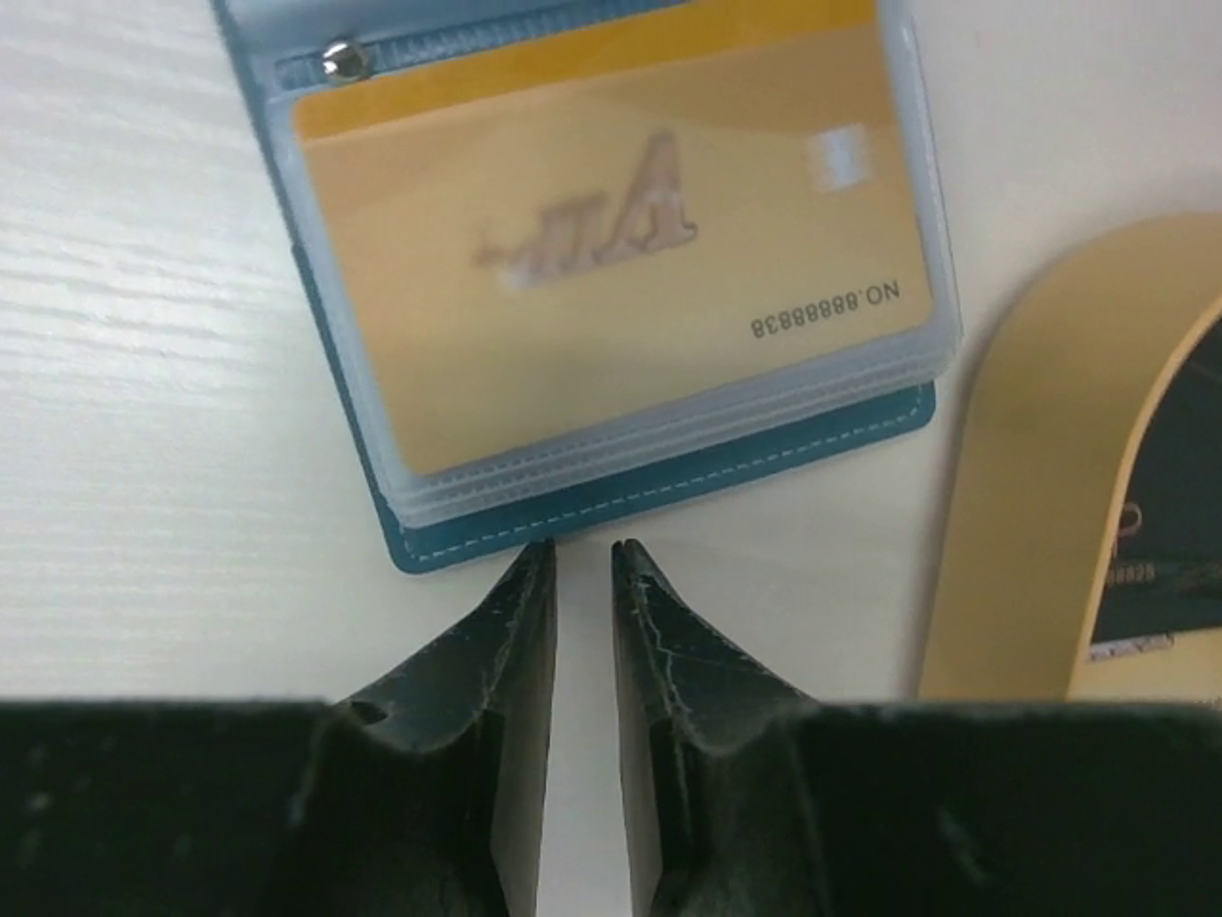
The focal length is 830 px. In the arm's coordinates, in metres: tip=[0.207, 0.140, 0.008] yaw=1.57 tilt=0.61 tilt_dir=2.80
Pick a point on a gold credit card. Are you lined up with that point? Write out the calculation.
Gold credit card: at (619, 195)
Spot straight below the gripper: (576, 545)
Error right in the image ~ 0.003 m
Error up in the image ~ 0.062 m
Image right, in the arm's axes = (cos(yaw), sin(yaw)) = (cos(1.57), sin(1.57)) = (0.001, 1.000)
Image up, in the arm's axes = (-sin(yaw), cos(yaw)) = (-1.000, 0.001)
Move = error right * image right + error up * image up = 0.003 * (0.001, 1.000) + 0.062 * (-1.000, 0.001) = (-0.062, 0.003) m
Goal = tip + move = (0.207, 0.140) + (-0.062, 0.003) = (0.145, 0.143) m
Distance to move = sqrt((-0.062)**2 + 0.003**2) = 0.062 m
Lined up (within 0.02 m)? 0.062 >= 0.02, so no
